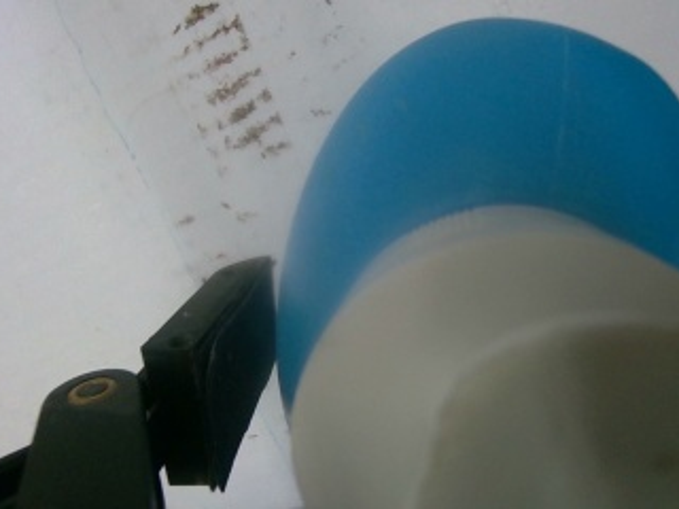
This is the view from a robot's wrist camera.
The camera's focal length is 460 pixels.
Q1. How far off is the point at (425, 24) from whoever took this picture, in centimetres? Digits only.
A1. 19.0

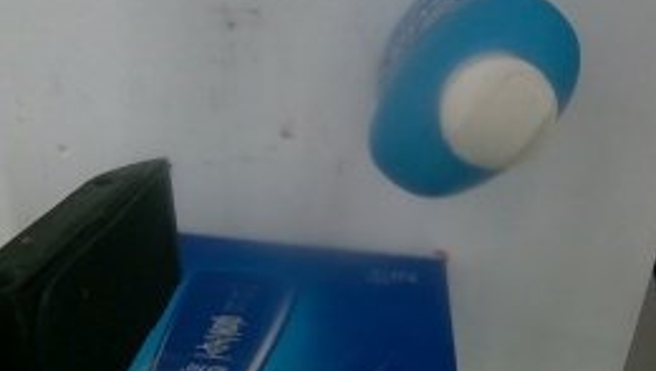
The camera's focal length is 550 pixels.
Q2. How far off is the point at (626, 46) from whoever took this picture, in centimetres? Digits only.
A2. 30.9

